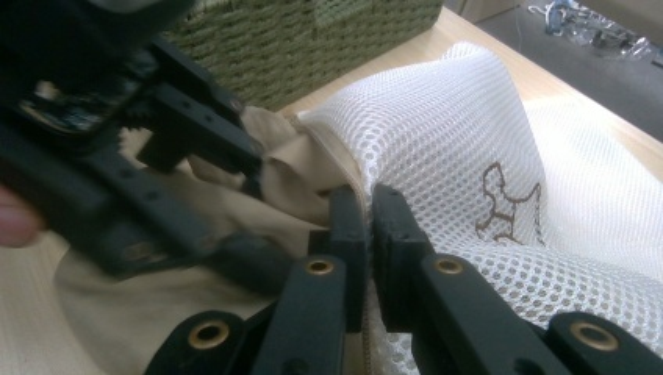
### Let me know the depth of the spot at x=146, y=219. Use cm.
11.6

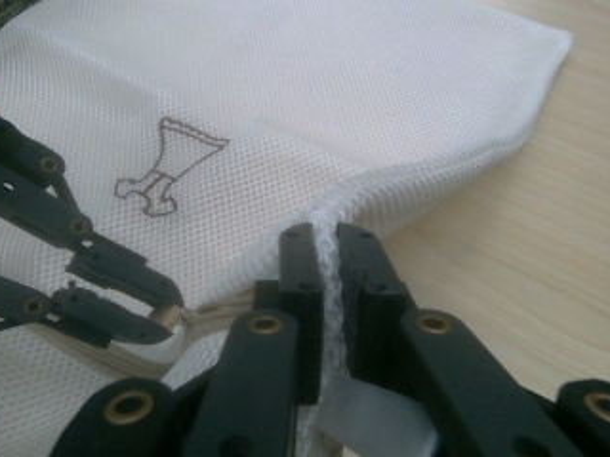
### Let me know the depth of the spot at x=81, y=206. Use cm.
24.2

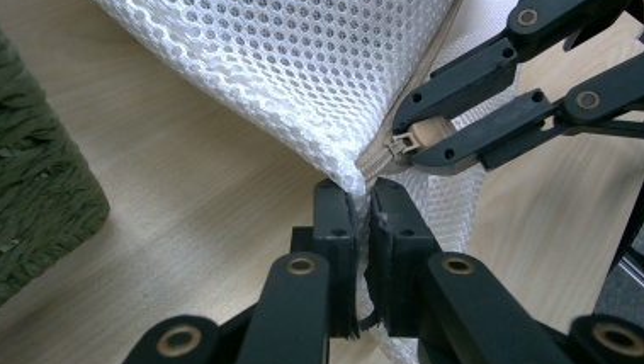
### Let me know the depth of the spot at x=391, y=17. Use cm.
13.7

